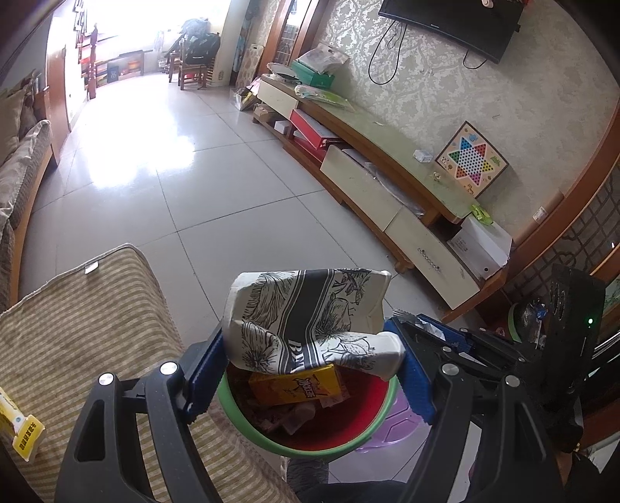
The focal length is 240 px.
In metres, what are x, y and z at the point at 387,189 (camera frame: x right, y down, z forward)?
(0.325, -0.302, 0.940)

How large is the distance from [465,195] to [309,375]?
1.051m

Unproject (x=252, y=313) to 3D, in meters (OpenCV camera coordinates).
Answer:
(-0.025, 0.023, 0.100)

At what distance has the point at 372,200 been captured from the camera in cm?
102.3

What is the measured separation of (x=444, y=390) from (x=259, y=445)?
0.763 feet

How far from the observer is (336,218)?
114.7cm

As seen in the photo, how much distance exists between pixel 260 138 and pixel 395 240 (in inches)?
44.13

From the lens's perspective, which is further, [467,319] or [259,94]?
[259,94]

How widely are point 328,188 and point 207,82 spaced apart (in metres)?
2.181

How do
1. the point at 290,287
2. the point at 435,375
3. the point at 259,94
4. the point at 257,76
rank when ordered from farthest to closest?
the point at 257,76 → the point at 259,94 → the point at 290,287 → the point at 435,375

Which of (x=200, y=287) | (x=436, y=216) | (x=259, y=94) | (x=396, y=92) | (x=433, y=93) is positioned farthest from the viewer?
(x=259, y=94)

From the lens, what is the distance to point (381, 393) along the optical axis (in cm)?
29.6

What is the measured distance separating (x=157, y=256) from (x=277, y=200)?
60.1cm

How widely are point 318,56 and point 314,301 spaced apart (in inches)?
71.96

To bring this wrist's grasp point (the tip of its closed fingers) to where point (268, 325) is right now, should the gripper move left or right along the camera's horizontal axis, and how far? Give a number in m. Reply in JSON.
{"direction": "left", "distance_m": 0.018}

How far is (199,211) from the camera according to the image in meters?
0.921

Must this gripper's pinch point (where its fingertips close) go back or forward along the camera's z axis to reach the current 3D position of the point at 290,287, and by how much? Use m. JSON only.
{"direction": "back", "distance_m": 0.019}

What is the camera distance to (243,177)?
1133 millimetres

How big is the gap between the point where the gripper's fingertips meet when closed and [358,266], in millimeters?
891

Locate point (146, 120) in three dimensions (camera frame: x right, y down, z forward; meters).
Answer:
(-1.281, -1.095, 1.283)

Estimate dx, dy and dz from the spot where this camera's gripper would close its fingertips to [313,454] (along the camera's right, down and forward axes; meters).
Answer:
(0.003, 0.185, 0.073)

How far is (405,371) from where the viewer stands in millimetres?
84

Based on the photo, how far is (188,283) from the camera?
2.393 feet

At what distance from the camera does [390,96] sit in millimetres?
1090

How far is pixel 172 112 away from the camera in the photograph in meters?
1.434

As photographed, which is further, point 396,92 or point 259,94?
point 259,94

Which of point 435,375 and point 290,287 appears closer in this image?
point 435,375
